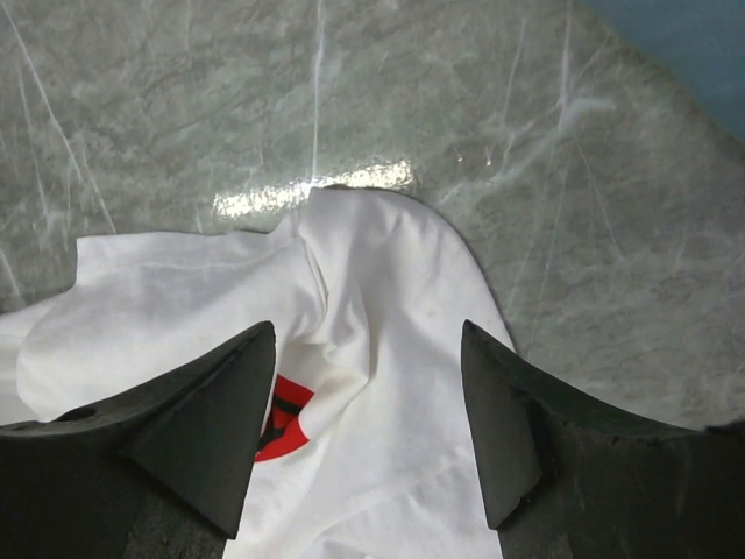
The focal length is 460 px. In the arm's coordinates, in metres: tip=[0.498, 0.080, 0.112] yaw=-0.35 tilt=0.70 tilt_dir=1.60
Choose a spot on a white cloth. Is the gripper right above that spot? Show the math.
White cloth: at (368, 285)
Going straight down, the gripper lands at: (427, 273)
Error right in the image: about -0.031 m
Error up in the image: about -0.008 m
Image right, in the arm's axes = (cos(yaw), sin(yaw)) = (cos(-0.35), sin(-0.35)) = (0.939, -0.343)
Image up, in the arm's axes = (-sin(yaw), cos(yaw)) = (0.343, 0.939)
Move = error right * image right + error up * image up = -0.031 * (0.939, -0.343) + (-0.008) * (0.343, 0.939) = (-0.032, 0.003) m
Goal = tip + move = (0.498, 0.080) + (-0.032, 0.003) = (0.466, 0.083) m
Length of the move = sqrt((-0.032)^2 + 0.003^2) = 0.032 m
Lined up (within 0.02 m)? 0.032 >= 0.02, so no
